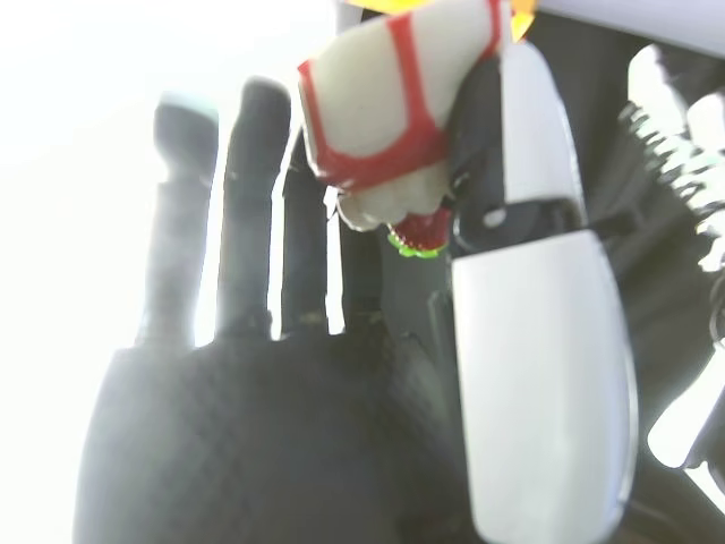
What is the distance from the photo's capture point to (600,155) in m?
0.818

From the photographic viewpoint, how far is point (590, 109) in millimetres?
807

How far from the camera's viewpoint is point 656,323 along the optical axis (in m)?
0.797

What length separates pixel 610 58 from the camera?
774mm

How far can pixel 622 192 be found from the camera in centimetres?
79.9

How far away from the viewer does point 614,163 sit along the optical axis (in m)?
0.806

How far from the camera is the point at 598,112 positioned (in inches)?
31.65

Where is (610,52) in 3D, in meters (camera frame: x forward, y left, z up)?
(0.771, -0.496, 0.519)

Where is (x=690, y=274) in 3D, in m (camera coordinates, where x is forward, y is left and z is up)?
(0.755, -0.648, 0.050)

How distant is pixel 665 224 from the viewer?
2.544 ft

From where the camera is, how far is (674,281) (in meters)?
0.774
